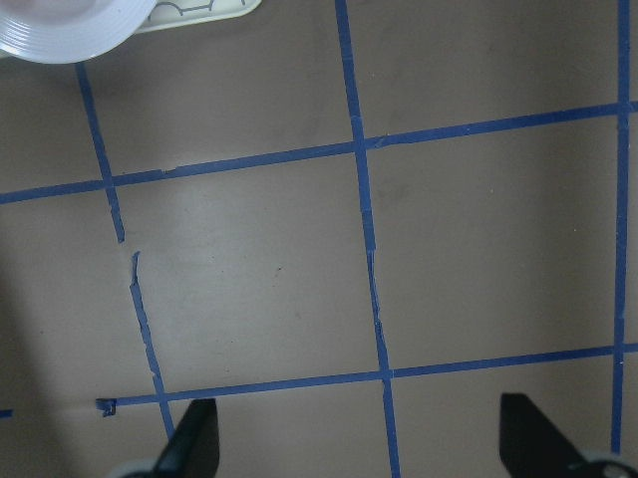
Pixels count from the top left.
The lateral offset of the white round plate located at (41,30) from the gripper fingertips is 25.6cm to the left.
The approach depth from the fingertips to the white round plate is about 26.3cm.
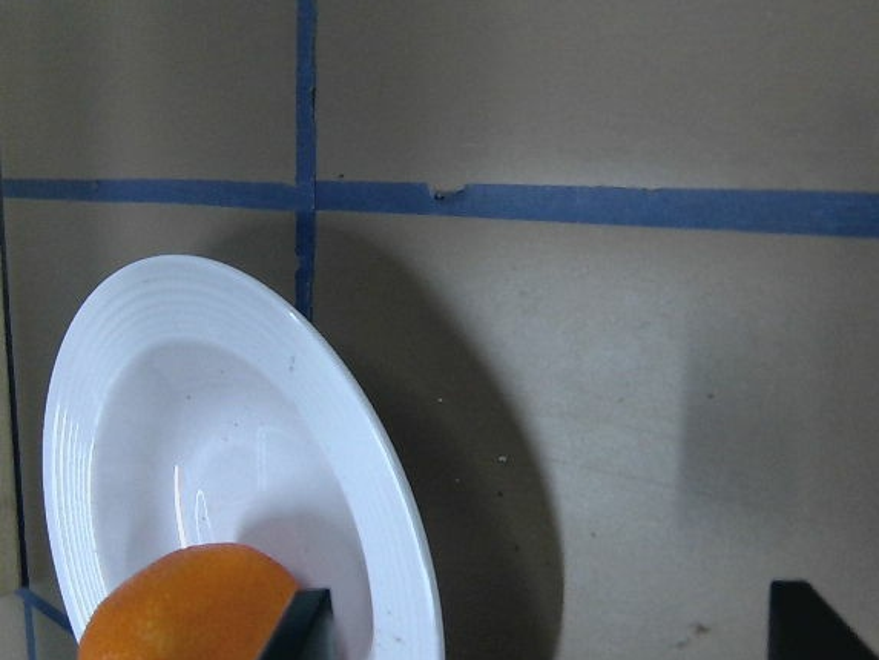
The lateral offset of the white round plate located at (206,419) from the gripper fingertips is 12.8cm to the left.
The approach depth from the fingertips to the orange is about 6.3cm.
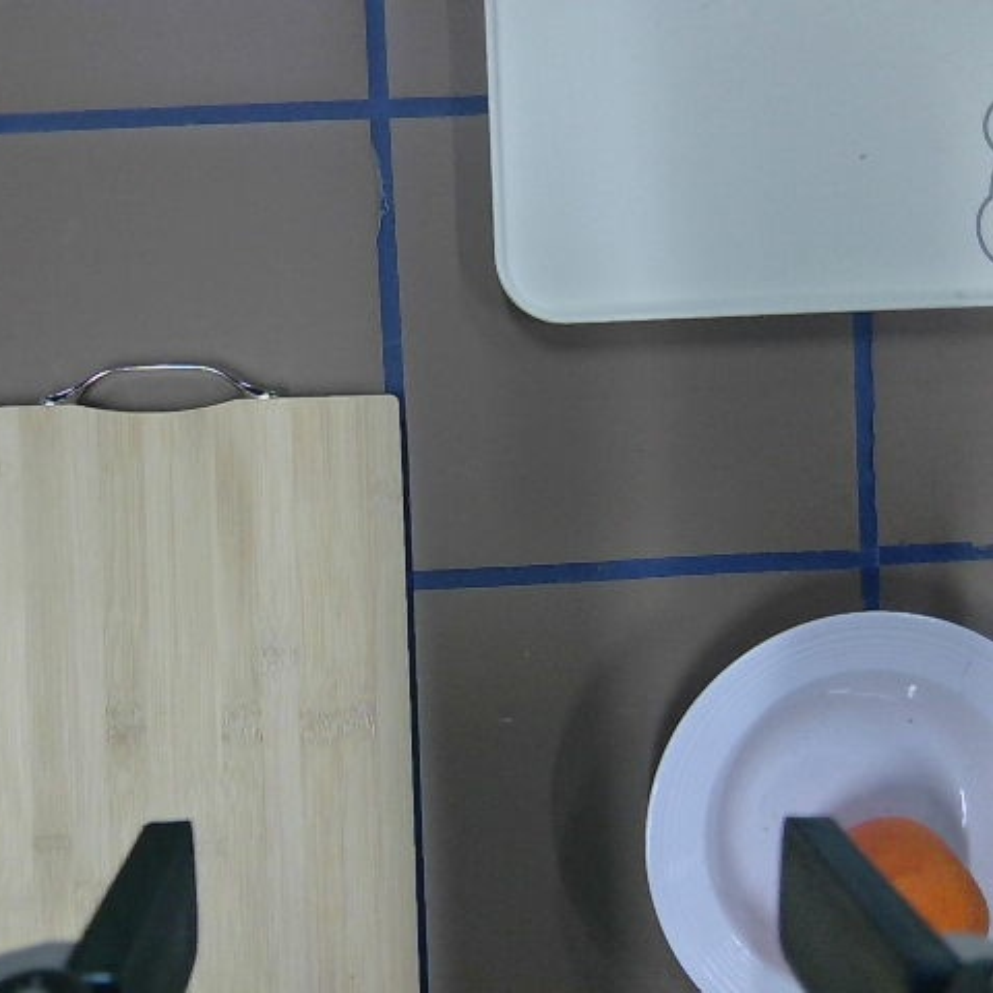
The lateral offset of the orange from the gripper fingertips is 21.9cm to the right.
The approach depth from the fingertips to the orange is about 27.3cm.
